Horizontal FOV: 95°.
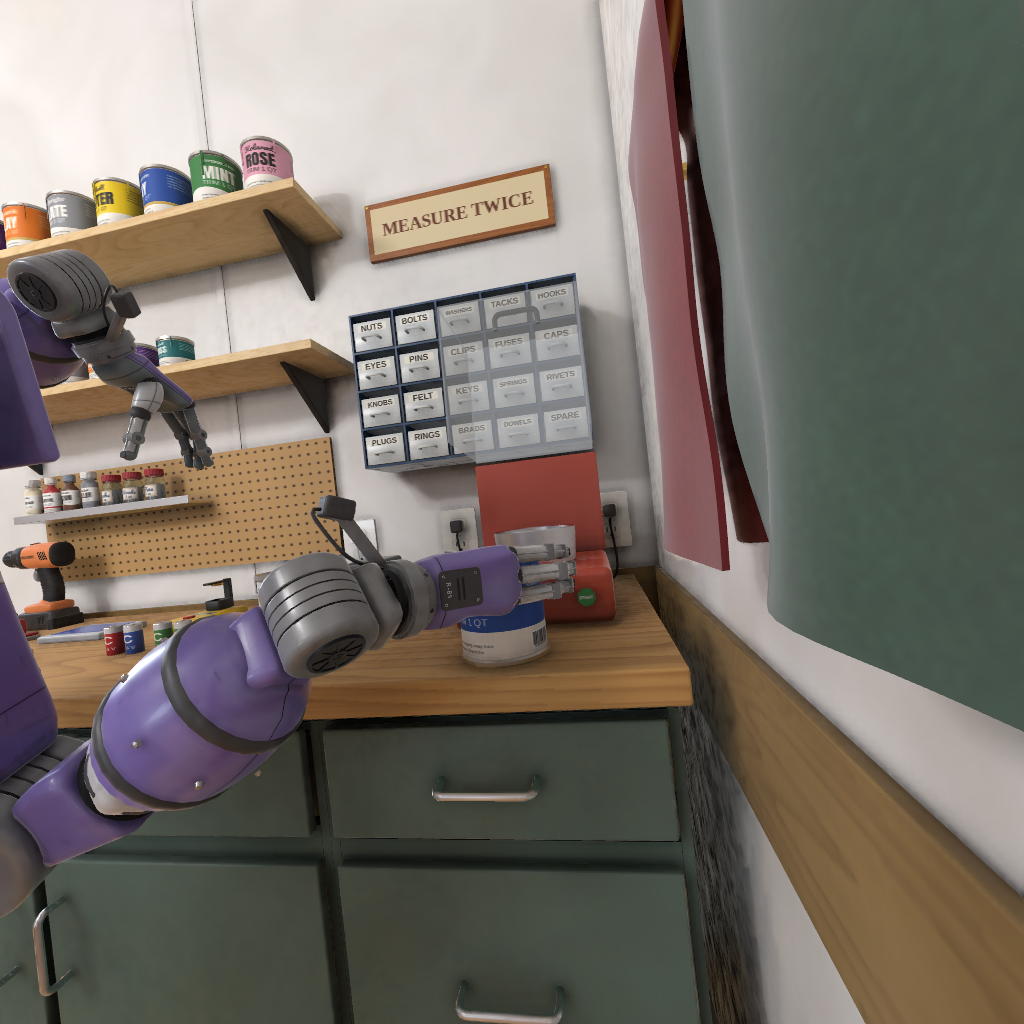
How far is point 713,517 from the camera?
257mm

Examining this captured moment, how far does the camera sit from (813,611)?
0.120 metres

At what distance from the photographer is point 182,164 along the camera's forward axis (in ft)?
4.092

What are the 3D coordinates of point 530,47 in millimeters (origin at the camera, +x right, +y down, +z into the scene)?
(43, -1083, 1089)

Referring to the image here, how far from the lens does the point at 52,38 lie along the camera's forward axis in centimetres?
130.6

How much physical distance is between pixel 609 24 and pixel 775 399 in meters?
1.260

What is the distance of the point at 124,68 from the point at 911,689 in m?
2.076

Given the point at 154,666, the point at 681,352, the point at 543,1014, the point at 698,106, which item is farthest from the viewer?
the point at 543,1014

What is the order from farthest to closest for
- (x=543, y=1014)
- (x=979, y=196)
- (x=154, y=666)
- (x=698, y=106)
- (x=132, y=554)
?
1. (x=132, y=554)
2. (x=543, y=1014)
3. (x=154, y=666)
4. (x=698, y=106)
5. (x=979, y=196)

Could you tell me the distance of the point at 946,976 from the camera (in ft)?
0.657

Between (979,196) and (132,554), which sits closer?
(979,196)

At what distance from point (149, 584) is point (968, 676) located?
1634mm

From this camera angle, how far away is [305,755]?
1.875 ft

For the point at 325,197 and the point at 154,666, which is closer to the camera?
the point at 154,666

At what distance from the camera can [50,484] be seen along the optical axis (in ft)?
4.105

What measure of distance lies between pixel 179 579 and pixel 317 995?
1.058 metres

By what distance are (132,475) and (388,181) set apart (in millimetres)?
993

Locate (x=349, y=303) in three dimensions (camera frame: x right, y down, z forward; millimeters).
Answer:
(-410, -526, 1177)

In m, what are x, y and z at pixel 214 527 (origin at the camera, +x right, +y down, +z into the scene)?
(-0.791, 0.041, 1.242)

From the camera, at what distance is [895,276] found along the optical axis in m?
0.087

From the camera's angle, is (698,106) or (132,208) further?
(132,208)

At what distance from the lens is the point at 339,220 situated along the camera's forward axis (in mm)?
1177

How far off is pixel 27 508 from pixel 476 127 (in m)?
1.526
